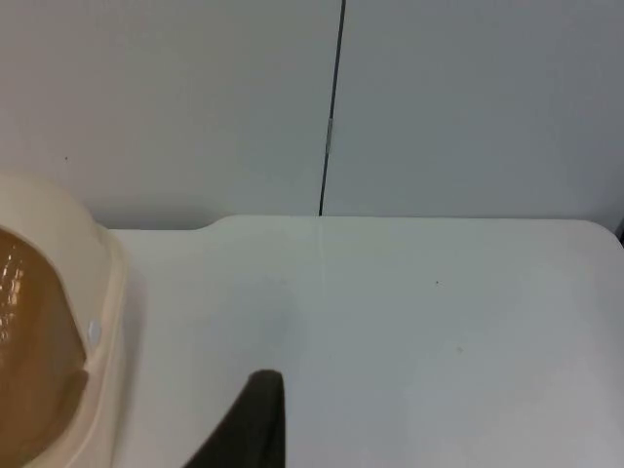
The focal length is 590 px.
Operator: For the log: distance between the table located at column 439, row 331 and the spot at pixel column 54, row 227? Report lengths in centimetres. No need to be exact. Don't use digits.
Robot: forty centimetres
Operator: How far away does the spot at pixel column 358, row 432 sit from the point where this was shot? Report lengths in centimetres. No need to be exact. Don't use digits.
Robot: fifty-four centimetres
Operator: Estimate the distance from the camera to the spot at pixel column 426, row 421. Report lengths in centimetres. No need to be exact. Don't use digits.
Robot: fifty-six centimetres
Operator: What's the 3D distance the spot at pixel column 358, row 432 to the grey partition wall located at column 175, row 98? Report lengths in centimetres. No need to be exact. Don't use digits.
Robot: thirty-eight centimetres
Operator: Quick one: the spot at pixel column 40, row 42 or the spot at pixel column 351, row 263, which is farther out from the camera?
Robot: the spot at pixel column 351, row 263
